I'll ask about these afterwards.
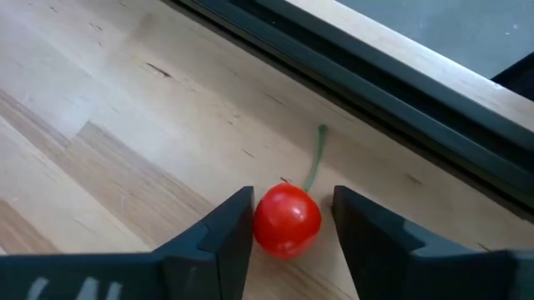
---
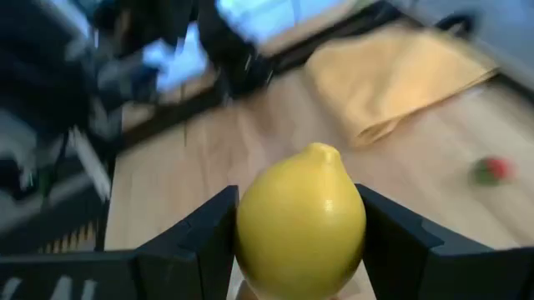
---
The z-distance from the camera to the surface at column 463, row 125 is 15.6 in.
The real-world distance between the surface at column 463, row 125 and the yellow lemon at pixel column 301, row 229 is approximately 16.8 in.
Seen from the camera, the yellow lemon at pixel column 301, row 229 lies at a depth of 3.0 in.
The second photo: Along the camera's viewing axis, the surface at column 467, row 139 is 15.0 in out.
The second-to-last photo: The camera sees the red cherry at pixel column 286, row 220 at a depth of 3.6 in.
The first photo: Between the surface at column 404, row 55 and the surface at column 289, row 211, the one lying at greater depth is the surface at column 404, row 55.
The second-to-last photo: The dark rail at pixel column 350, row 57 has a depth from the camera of 4.3 in.
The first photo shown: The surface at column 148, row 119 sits 5.1 in from the camera.
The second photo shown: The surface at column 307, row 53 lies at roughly 24.1 in from the camera.
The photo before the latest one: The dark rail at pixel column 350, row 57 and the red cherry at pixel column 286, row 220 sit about 2.7 in from each other.
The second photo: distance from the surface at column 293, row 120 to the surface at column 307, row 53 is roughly 7.7 in
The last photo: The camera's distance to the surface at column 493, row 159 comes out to 13.1 in.
